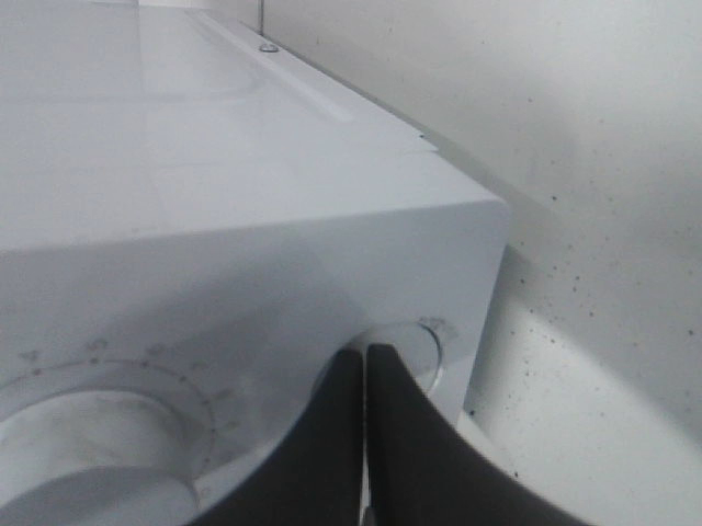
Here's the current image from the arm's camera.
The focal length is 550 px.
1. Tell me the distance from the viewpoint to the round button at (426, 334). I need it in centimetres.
It's 12.4 cm away.
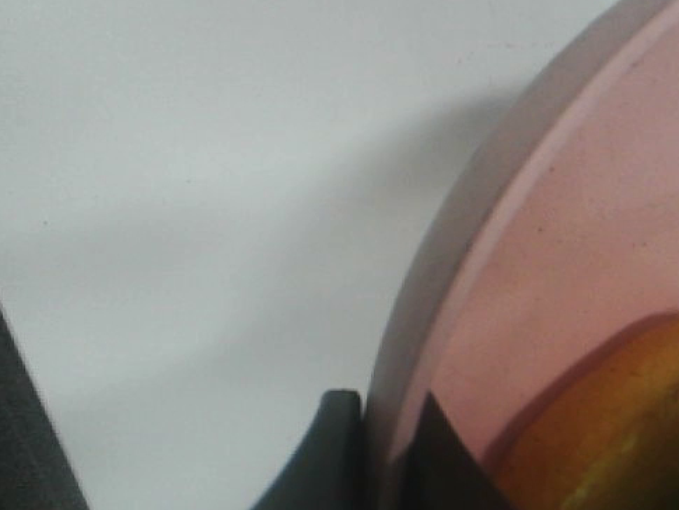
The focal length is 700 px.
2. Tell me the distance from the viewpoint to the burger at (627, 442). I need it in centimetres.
It's 12.7 cm away.
